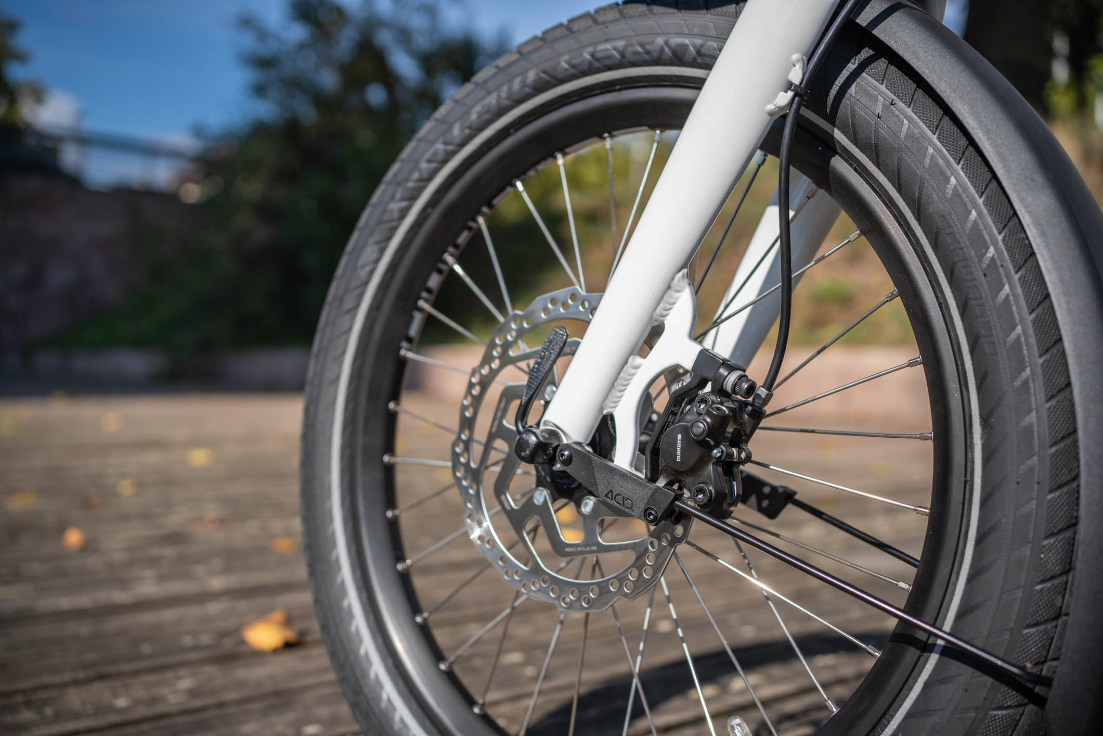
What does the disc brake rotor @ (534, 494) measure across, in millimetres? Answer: 160 millimetres
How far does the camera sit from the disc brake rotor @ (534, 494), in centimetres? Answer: 57.3 centimetres
